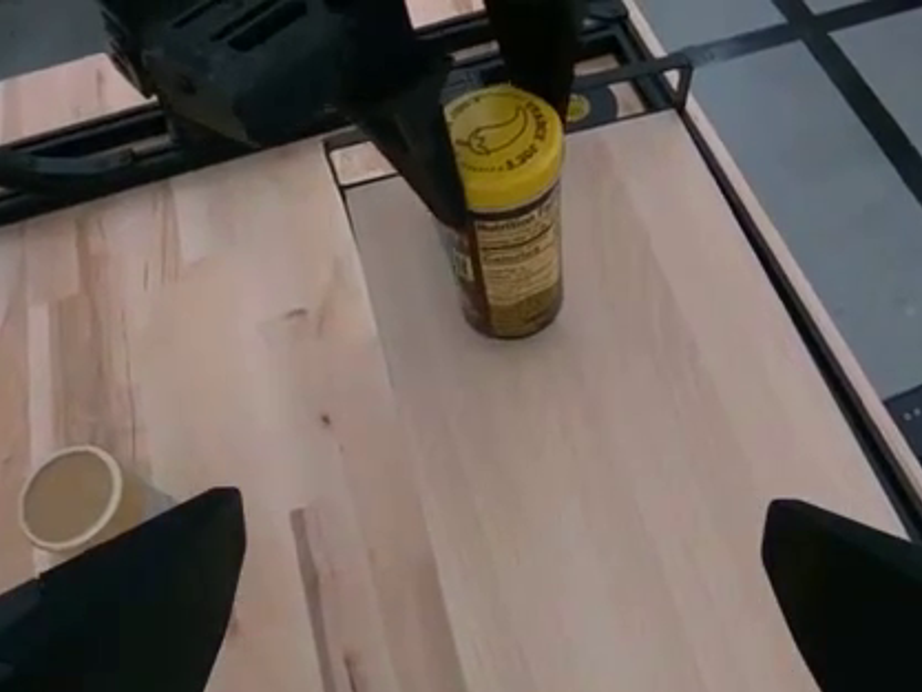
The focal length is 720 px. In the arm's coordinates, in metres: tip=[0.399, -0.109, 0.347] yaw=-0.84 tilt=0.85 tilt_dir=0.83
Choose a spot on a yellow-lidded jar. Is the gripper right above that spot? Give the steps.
Yellow-lidded jar: at (505, 211)
Where the gripper would land: (524, 684)
Error right in the image ≈ 0.002 m
Error up in the image ≈ 0.145 m
Image right, in the arm's axes = (cos(yaw), sin(yaw)) = (cos(-0.84), sin(-0.84)) = (0.667, -0.745)
Image up, in the arm's axes = (-sin(yaw), cos(yaw)) = (0.745, 0.667)
Move = error right · image right + error up · image up = 0.002 · (0.667, -0.745) + 0.145 · (0.745, 0.667) = (0.109, 0.095) m
New position = tip + move = (0.399, -0.109) + (0.109, 0.095) = (0.508, -0.014) m
Distance to move = √(0.109² + 0.095²) = 0.145 m
Lined up (within 0.02 m)? 0.145 ≥ 0.02, so no
